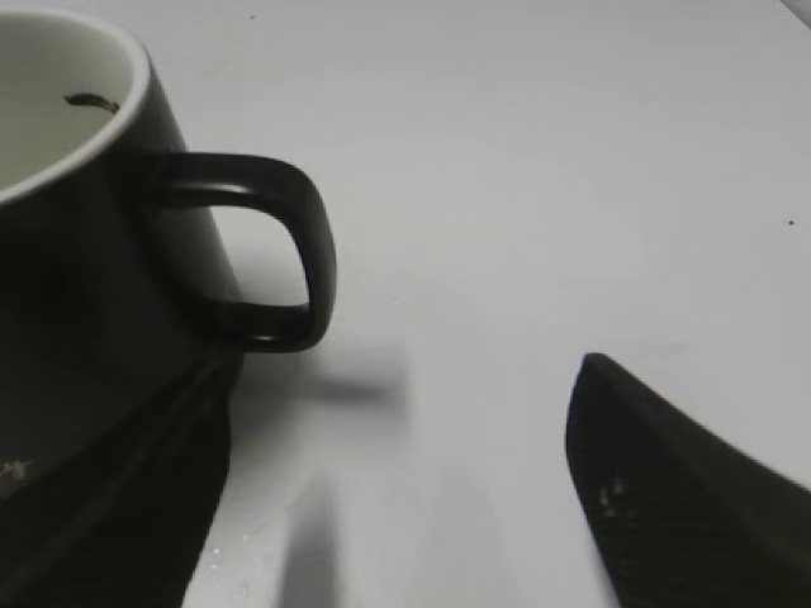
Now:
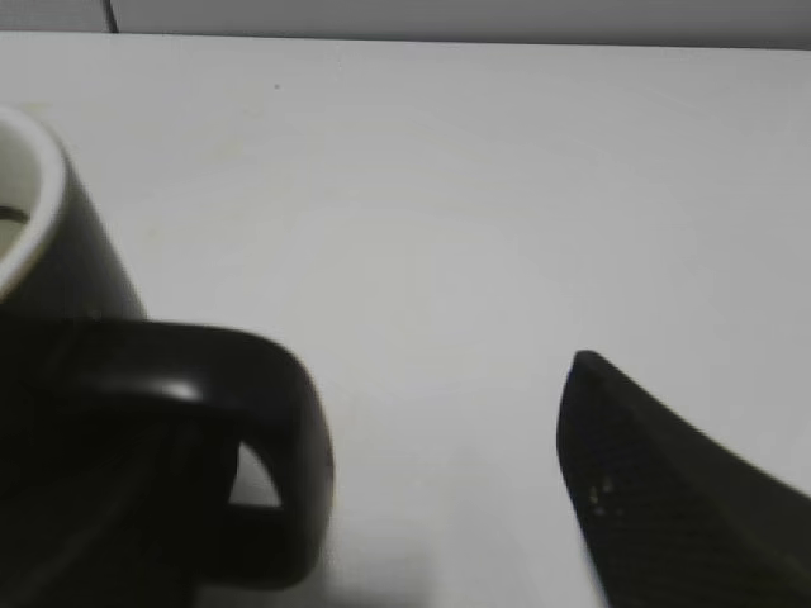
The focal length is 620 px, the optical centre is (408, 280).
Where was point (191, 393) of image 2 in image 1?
[245, 190]
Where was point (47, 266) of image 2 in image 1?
[150, 117]
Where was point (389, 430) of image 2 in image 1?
[365, 277]
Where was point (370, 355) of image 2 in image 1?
[347, 229]
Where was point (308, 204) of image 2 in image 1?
[288, 121]
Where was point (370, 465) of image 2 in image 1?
[352, 299]
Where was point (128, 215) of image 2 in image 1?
hidden
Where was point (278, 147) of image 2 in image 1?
[257, 77]
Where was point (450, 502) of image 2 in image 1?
[411, 319]
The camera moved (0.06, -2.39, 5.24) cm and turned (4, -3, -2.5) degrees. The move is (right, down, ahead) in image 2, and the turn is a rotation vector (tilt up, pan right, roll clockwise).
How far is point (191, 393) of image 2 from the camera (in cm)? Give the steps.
Match in image 1: (245, 190)
Lens distortion: small
With the camera's turn undone = (245, 190) rotated by (-4, 3, 2.5) degrees = (283, 228)
Shift in y = 228 - 393 = -165 px
Pixels from centre = 228 - 280 = -52 px
Depth = (focal length × move down - pixels from centre × move ahead) / shift = (620 × (-2.39) - (-52) × 5.24) / (-165) = (-1481.8 - (-272.48)) / (-165) = -1209.32 / (-165) = 7.3 cm
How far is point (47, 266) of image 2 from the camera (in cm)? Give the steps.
Match in image 1: (150, 117)
Lens distortion: small
With the camera's turn undone = (150, 117) rotated by (-4, 3, 2.5) degrees = (197, 155)
Shift in x = 197 - 47 = 150 px
Pixels from centre = 197 - 408 = -211 px
Depth = (focal length × move right - pixels from centre × move ahead) / shift = (620 × 0.06 - (-211) × 5.24) / 150 = (37.2 - (-1105.64)) / 150 = 1142.84 / 150 = 7.6 cm
